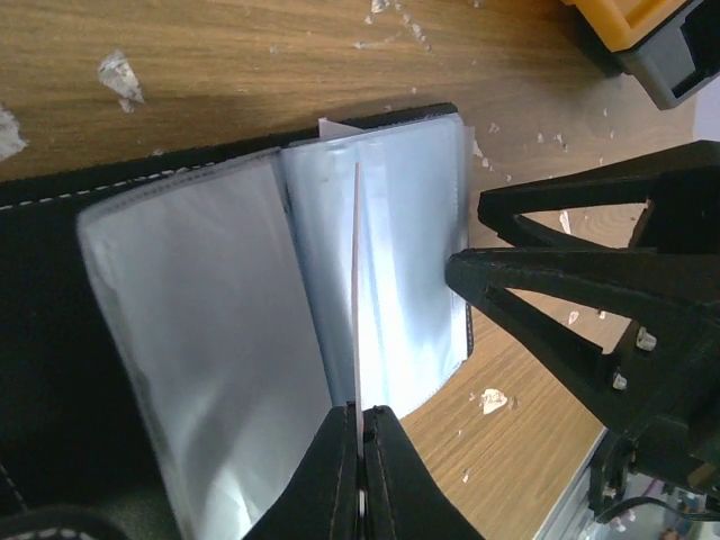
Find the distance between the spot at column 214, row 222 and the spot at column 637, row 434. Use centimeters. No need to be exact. approximately 14 cm
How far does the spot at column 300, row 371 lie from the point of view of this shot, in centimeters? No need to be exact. approximately 12 cm
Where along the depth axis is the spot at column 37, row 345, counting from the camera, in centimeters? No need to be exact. approximately 8 cm
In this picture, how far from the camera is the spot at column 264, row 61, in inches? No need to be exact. approximately 4 in
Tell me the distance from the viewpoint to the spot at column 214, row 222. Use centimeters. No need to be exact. approximately 10 cm
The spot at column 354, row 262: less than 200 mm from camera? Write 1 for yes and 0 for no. 1
